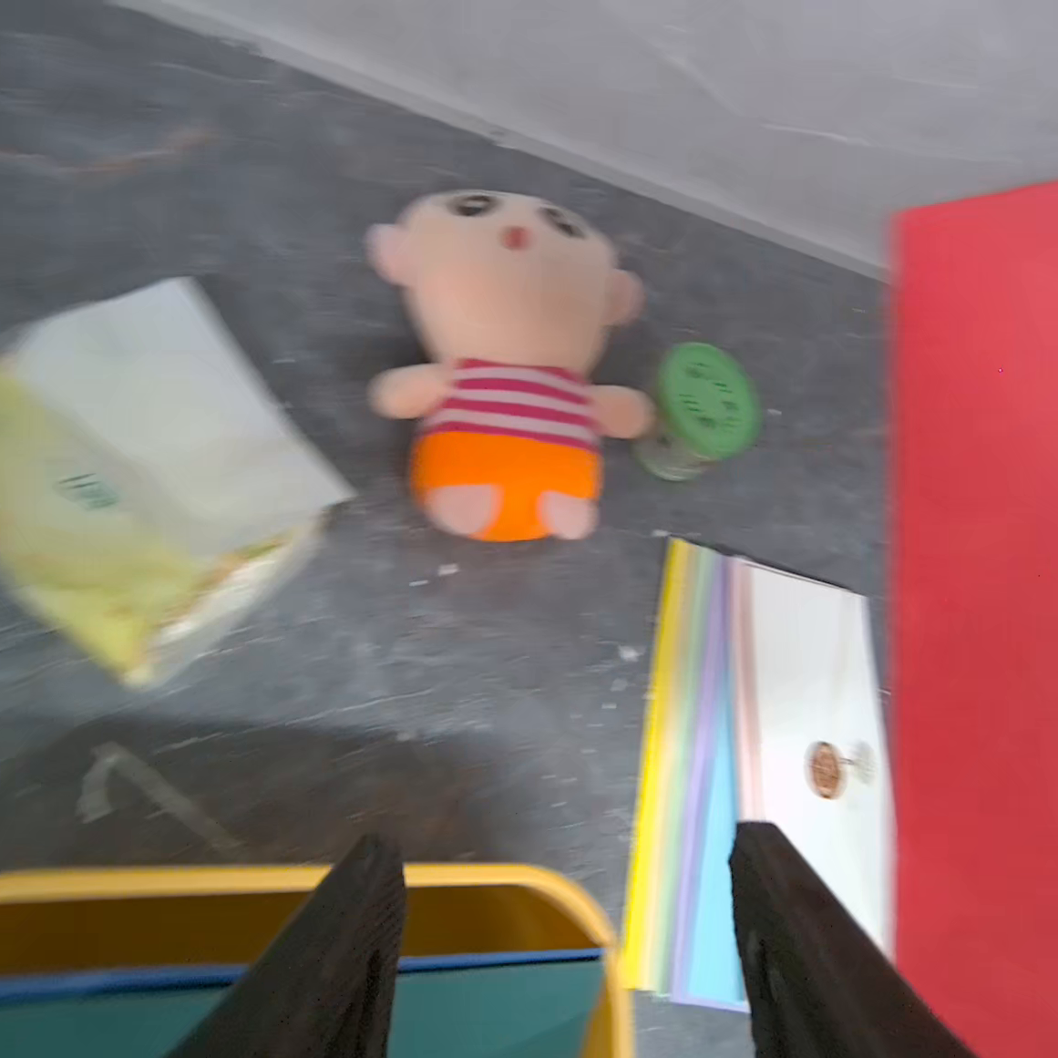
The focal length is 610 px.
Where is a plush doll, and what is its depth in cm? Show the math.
Position in the image: (511, 279)
Edges: (508, 194), (512, 541)
Size in the image = sqrt((512 - 508)**2 + (541 - 194)**2) = 347 px
True size ~ 15.9 cm
Distance from the camera = focal length * true size / size in the image = 610 * 15.9 / 347 = 28.0 cm
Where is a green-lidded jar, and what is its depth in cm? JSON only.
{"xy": [706, 404], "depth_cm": 36.5}
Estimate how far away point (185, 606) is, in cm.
23.1
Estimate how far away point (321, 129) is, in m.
0.37
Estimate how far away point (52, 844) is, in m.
0.23
